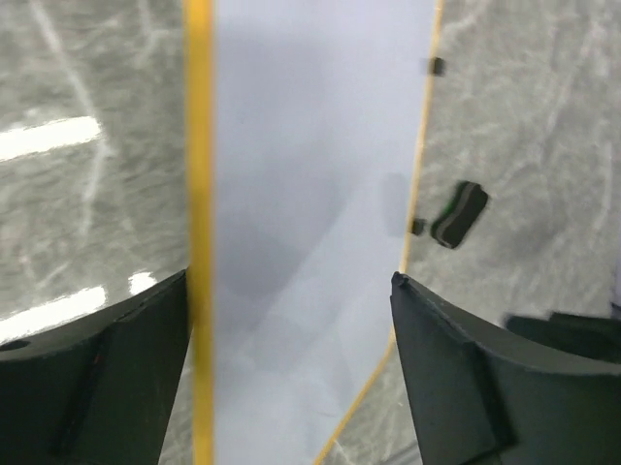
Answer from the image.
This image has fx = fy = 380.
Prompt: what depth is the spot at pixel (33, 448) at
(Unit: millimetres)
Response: Relative to the camera, the spot at pixel (33, 448) sits at a depth of 67 millimetres.

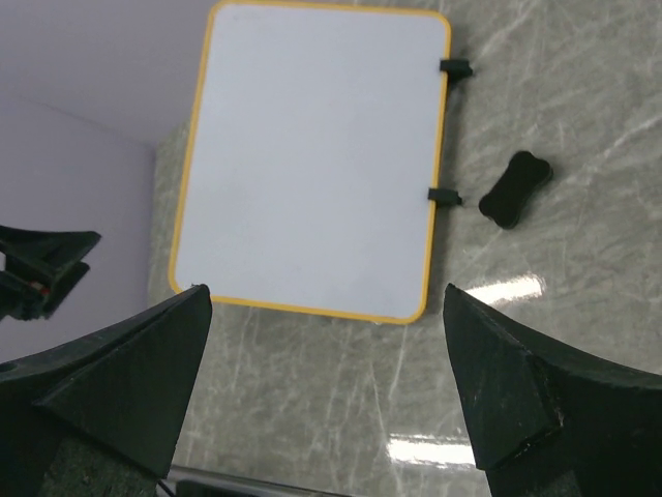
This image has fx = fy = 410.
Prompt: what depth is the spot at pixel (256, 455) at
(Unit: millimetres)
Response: Relative to the camera, the spot at pixel (256, 455) sits at a depth of 579 millimetres.

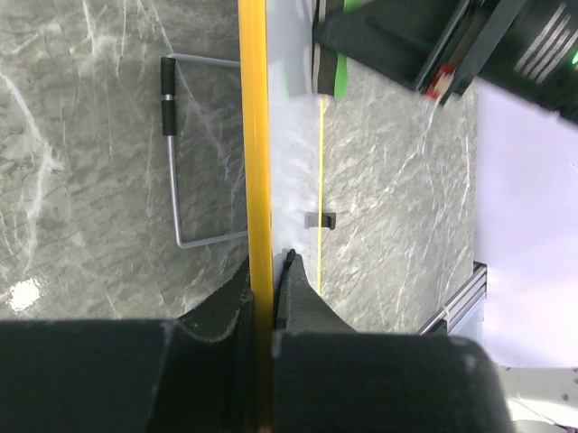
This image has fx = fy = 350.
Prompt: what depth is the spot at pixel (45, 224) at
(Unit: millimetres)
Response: Relative to the camera, the spot at pixel (45, 224) sits at a depth of 237 millimetres.

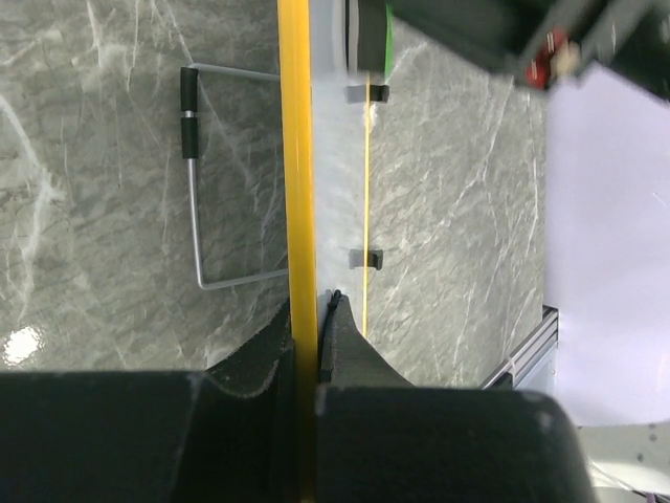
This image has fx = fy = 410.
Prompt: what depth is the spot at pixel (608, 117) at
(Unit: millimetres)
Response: Relative to the camera, the spot at pixel (608, 117) sits at a depth of 600 millimetres.

